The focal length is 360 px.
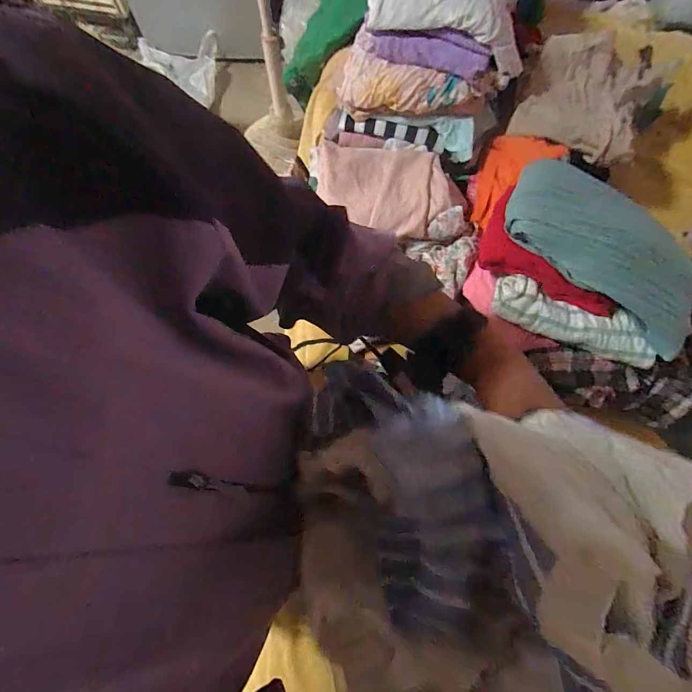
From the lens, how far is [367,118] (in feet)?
2.279

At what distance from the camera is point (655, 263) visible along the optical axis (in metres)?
0.486

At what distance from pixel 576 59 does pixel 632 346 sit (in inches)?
22.40

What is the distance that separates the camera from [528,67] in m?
0.702

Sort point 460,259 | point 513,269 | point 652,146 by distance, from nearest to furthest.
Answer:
point 513,269, point 460,259, point 652,146

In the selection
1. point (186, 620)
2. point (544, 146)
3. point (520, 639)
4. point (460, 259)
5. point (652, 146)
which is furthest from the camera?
point (652, 146)

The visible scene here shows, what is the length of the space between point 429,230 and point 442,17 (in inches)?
13.16

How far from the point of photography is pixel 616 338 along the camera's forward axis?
19.57 inches

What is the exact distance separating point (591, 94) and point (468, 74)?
23.9 centimetres

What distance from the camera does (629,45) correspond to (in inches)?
34.50

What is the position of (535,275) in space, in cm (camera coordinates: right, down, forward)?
(26.5, -9.8, 51.1)

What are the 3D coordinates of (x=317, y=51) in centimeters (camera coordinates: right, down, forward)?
(-7.0, -71.5, 88.0)

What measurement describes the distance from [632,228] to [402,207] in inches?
13.03

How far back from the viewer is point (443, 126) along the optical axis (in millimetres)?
675

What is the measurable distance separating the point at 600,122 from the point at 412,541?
78.2 centimetres

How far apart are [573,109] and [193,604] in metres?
0.892

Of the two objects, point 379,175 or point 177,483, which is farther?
point 379,175

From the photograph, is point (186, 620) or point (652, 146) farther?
point (652, 146)

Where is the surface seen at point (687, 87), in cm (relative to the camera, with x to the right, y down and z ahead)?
(70.1, -52.8, 76.9)

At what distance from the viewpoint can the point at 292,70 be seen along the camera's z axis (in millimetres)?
918

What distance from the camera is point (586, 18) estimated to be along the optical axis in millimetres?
949

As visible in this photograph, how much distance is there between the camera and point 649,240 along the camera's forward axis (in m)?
0.492

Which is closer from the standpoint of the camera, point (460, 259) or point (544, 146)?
point (460, 259)
